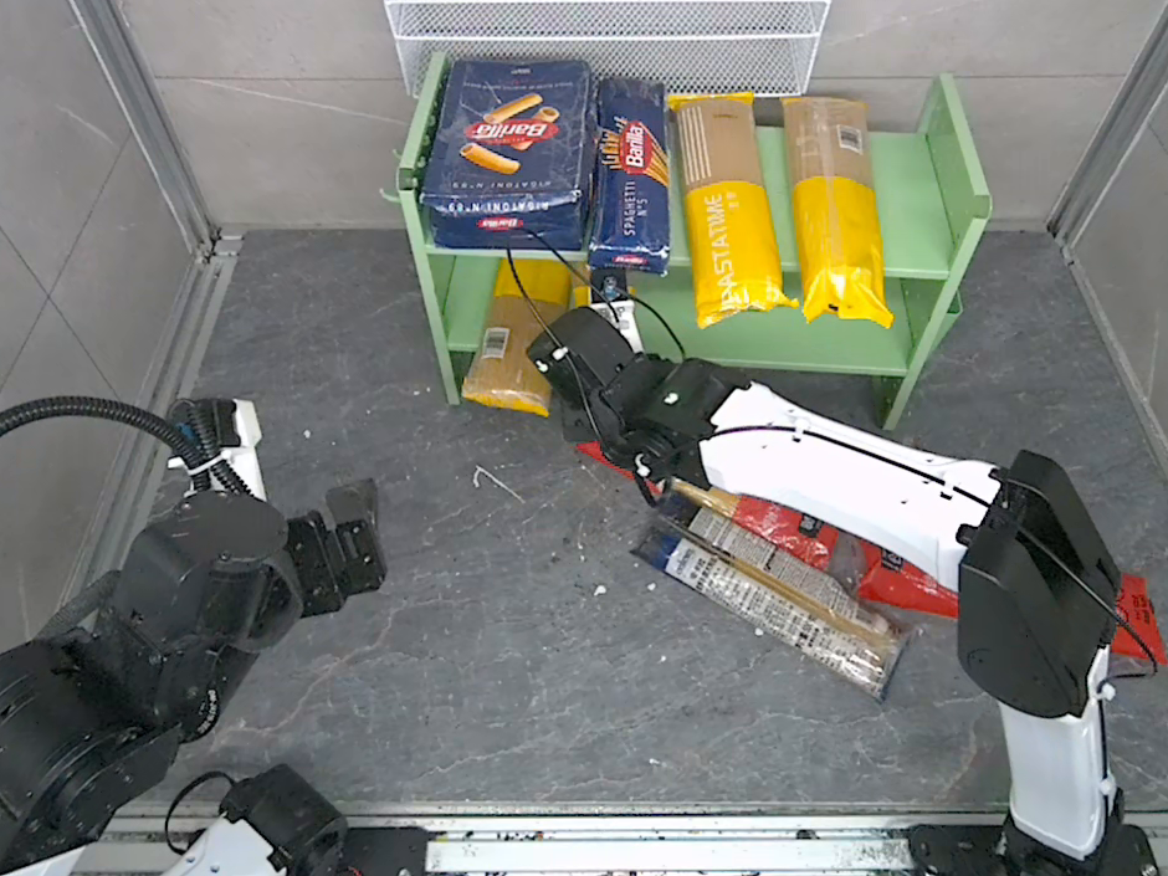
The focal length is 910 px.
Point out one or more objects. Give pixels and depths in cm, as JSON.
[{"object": "yellow spaghetti bag", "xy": [841, 245], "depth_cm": 80.0}, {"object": "yellow spaghetti bag with lettering", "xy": [737, 262], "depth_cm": 78.7}]
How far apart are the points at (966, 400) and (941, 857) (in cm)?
48.5
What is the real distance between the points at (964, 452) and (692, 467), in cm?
53.1
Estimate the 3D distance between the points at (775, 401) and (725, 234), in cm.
23.3
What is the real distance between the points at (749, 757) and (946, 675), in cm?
20.9
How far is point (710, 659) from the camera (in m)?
0.869
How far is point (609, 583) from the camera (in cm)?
92.0
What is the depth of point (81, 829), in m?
0.406
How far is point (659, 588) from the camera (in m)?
0.914
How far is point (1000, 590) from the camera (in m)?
0.470
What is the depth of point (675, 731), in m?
0.828
